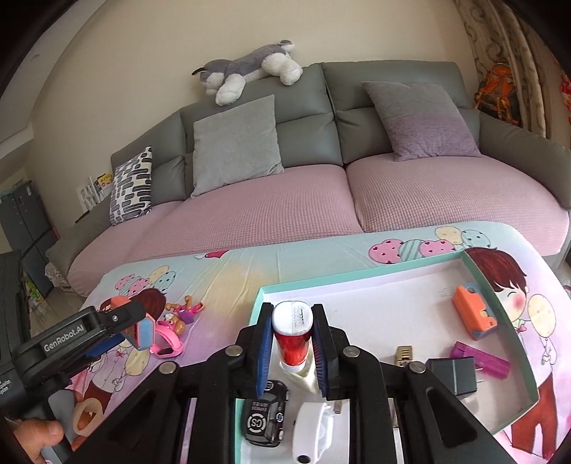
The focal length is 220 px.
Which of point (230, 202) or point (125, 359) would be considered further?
point (230, 202)

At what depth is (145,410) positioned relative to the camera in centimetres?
4.6

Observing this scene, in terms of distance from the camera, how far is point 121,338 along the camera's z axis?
6.89 inches

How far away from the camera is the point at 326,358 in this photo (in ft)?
0.237

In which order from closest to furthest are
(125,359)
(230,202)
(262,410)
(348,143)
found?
(262,410) → (125,359) → (230,202) → (348,143)

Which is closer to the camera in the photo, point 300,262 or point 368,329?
point 368,329

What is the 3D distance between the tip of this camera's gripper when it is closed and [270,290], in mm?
158

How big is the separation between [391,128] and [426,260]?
0.634 meters

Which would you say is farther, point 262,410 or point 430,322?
point 430,322

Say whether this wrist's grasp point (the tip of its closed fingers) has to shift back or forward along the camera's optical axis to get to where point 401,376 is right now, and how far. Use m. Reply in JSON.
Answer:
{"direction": "back", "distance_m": 0.066}

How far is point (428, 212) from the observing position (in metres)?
0.396

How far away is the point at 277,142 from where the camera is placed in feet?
2.600

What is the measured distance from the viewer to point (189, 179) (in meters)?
1.013

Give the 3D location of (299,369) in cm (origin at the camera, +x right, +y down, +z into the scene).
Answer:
(0.6, 7.8, 13.1)

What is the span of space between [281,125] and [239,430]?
101.0cm

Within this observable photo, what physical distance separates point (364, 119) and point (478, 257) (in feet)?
2.473

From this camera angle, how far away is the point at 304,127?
2.717ft

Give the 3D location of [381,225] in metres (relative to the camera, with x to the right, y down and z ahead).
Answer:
(0.192, -0.056, 0.430)

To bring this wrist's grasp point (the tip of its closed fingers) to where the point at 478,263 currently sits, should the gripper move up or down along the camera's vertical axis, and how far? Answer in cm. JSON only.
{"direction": "up", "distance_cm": 2.1}

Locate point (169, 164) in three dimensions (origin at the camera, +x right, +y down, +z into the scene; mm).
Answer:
(-657, -480, 1008)

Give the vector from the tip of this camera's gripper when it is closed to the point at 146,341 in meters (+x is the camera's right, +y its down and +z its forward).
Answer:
(-0.134, 0.046, 0.031)

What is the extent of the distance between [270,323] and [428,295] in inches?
8.86

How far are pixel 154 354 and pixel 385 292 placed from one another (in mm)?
343

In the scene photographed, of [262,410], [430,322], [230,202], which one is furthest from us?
[230,202]

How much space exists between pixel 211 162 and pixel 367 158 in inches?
24.49

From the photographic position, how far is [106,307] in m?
0.363

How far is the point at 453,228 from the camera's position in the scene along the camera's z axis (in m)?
0.312
